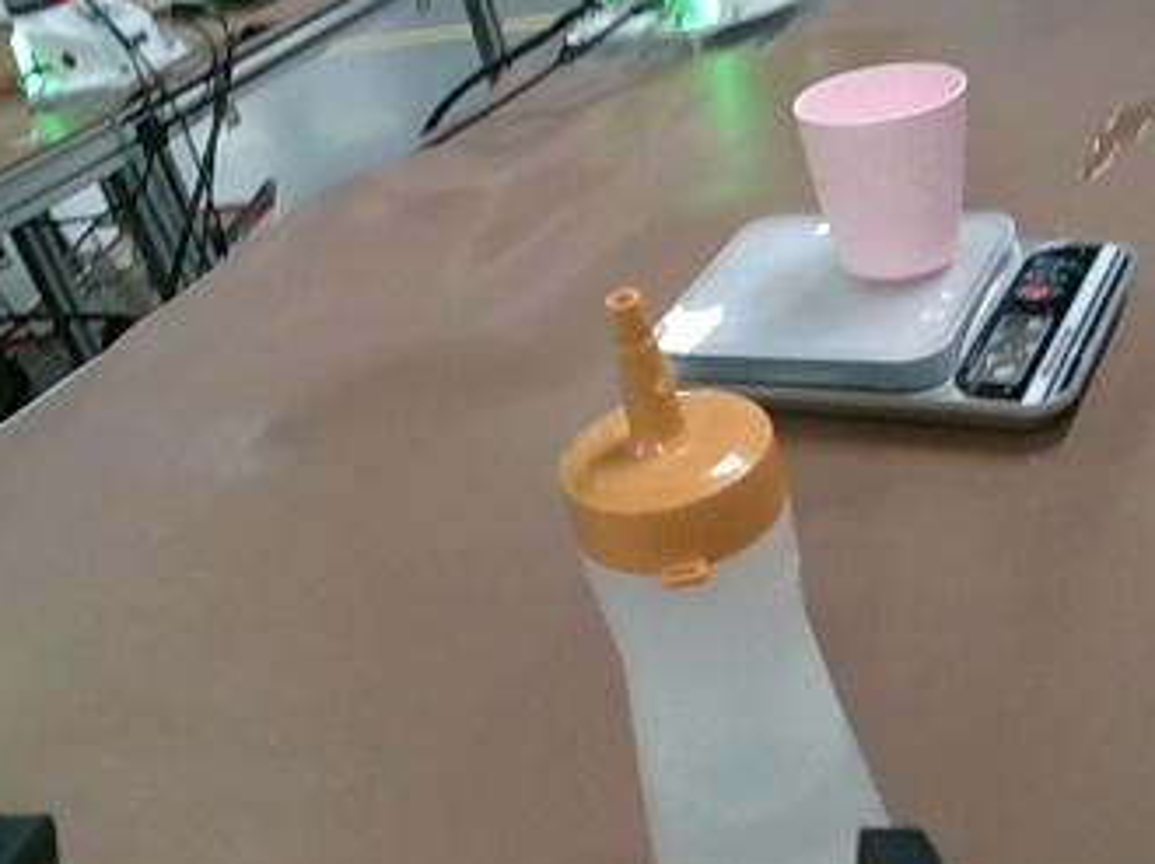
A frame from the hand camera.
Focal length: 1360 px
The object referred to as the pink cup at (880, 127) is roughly 3.9 inches long.
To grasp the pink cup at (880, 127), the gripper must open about 2.6 inches.
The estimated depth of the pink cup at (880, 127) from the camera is 22.8 inches.
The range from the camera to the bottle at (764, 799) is 13.7 inches.
